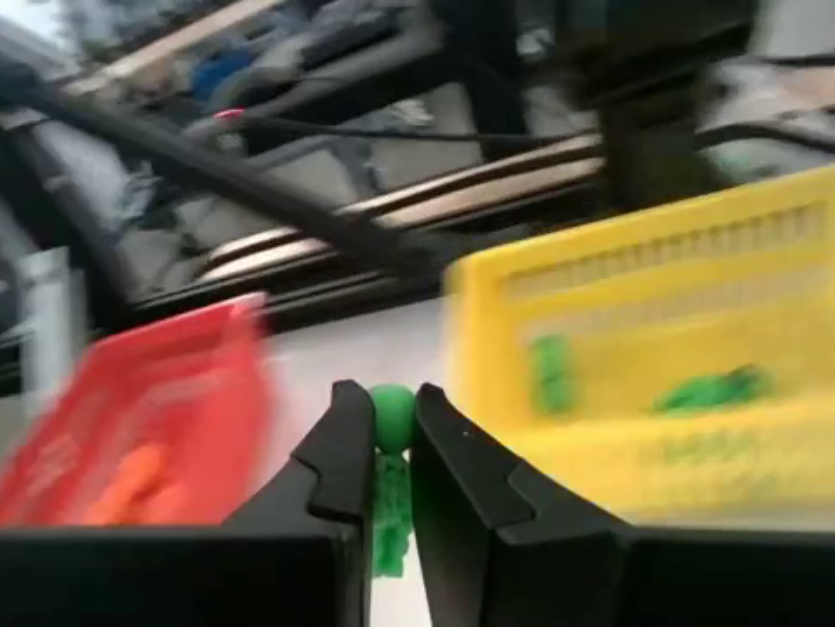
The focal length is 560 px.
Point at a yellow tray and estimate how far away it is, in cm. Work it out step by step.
Pixel: (712, 284)
Edge pixels: (665, 205), (688, 509)
Span in the image = √((688 − 665)² + (509 − 205)²) = 305 px
Physical span ≈ 11.5 cm
Distance from the camera = focal length × physical span ÷ span in the image = 560 × 11.5 ÷ 305 = 21.1 cm
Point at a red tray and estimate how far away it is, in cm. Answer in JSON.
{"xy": [167, 392], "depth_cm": 34.0}
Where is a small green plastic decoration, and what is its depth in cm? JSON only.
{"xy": [392, 397], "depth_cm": 10.0}
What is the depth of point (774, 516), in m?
0.183
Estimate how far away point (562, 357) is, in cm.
24.2
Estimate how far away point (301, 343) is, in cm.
35.7
